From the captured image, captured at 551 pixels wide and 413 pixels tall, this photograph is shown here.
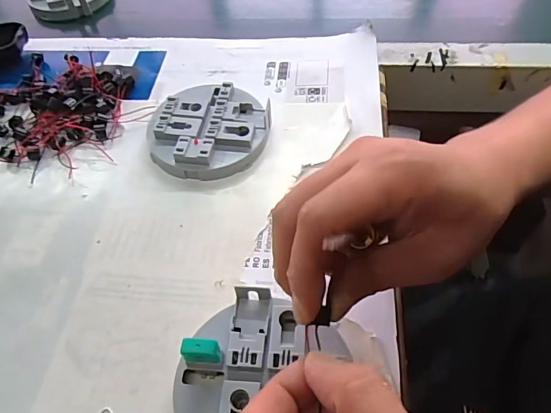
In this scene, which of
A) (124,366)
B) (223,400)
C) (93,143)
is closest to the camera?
(223,400)

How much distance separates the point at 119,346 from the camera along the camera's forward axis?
0.912ft

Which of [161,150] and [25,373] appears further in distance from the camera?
[161,150]

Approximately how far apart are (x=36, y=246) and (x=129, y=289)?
8.7cm

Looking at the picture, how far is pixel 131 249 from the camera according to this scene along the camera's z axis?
1.058ft

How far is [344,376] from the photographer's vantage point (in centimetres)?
16.3

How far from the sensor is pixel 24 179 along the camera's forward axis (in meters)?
0.37

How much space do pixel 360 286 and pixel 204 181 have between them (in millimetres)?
189

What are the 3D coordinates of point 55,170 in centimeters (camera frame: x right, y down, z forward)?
(-18.7, -3.1, 36.6)

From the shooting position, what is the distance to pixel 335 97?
40.4 cm

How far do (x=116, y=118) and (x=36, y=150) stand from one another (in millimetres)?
73

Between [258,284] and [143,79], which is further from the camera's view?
[143,79]

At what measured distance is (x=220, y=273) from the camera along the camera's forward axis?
0.31 m

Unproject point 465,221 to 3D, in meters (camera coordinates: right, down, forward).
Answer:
(0.086, 0.007, 0.196)

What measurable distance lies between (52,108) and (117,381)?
256 mm

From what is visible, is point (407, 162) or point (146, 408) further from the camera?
point (146, 408)

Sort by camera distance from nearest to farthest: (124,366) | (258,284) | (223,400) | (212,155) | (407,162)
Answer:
(407,162) < (223,400) < (124,366) < (258,284) < (212,155)

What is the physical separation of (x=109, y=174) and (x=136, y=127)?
0.06 meters

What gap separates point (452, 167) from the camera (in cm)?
19.0

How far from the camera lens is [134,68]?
0.45m

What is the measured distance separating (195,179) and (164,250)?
0.07 meters

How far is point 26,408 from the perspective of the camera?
25.9 centimetres

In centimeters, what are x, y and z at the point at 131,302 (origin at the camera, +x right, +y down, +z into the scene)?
(-9.9, 6.6, 29.6)
